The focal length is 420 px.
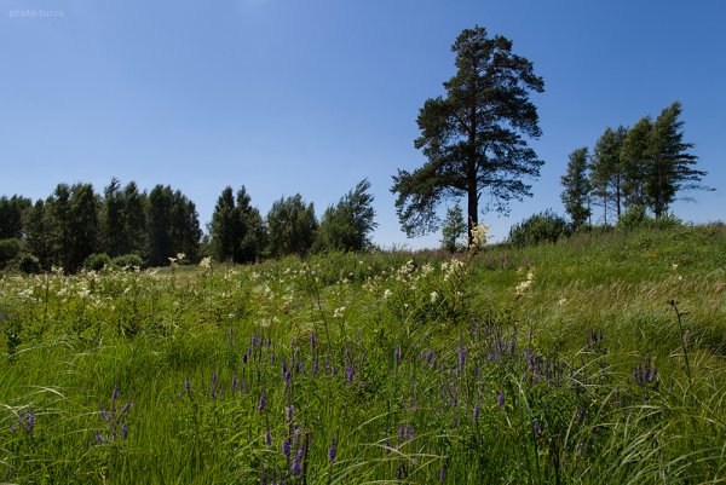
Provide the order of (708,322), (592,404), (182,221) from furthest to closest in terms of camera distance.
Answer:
(182,221)
(708,322)
(592,404)

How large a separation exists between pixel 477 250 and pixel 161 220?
53.4m

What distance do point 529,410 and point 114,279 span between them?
820 cm

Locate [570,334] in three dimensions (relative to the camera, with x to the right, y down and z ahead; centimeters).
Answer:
(228, 101, 460)

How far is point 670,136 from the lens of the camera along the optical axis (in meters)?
41.7

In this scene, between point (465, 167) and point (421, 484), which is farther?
point (465, 167)

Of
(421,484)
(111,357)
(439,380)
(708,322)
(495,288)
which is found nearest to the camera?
(421,484)

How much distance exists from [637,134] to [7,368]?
172 ft

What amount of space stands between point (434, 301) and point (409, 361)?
232 centimetres

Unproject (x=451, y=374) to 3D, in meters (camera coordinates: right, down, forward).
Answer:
(0.53, 0.78, 2.48)

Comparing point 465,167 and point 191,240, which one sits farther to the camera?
point 191,240

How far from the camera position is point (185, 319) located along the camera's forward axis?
4.36 m

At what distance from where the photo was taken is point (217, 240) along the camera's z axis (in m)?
41.3

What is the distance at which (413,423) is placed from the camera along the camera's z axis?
1.99m

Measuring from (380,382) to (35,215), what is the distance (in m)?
52.1

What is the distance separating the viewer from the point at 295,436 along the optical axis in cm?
127

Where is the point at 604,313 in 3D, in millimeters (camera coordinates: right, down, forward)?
(3056, 904, 5301)

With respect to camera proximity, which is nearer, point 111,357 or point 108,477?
point 108,477

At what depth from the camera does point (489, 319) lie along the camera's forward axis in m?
3.32

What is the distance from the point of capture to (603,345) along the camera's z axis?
4090 mm

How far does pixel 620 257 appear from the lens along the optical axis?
43.8 ft

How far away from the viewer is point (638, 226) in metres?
19.2

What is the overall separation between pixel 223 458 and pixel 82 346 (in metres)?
2.53
